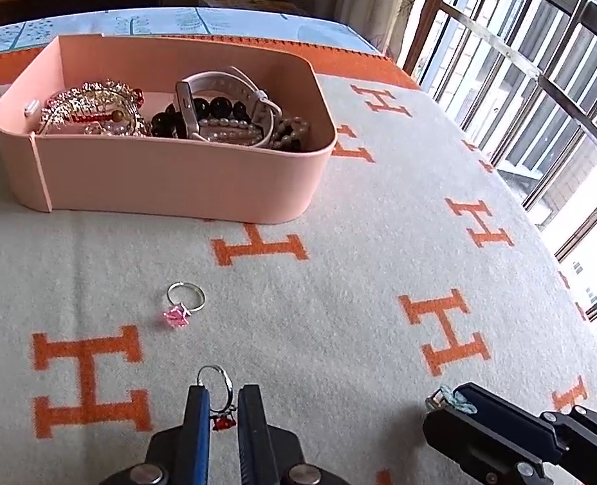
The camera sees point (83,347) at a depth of 5.3 in.
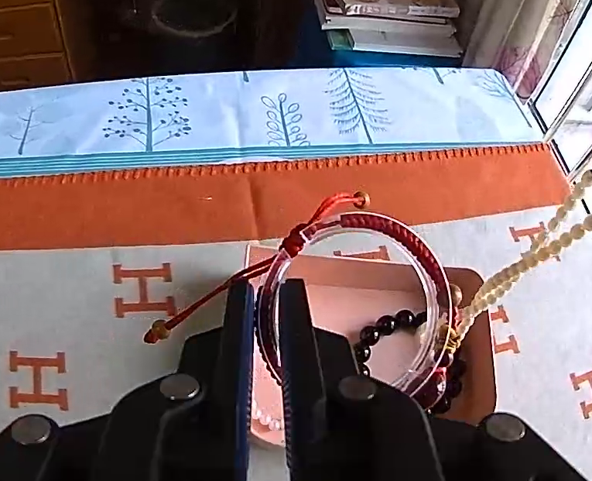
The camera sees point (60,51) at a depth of 40.6 in.
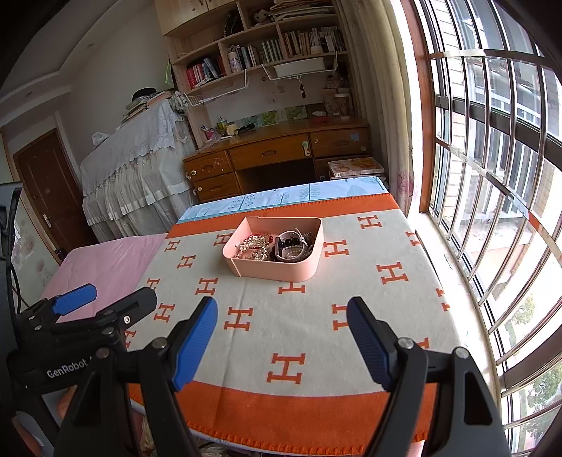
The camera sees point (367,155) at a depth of 42.9 in.
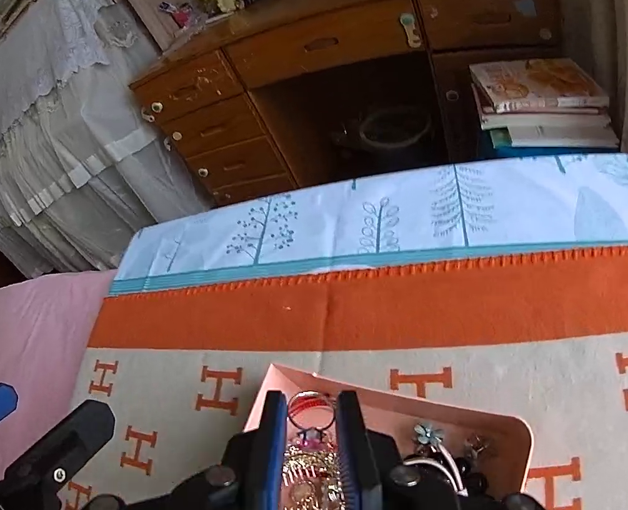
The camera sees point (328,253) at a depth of 14.3 in.
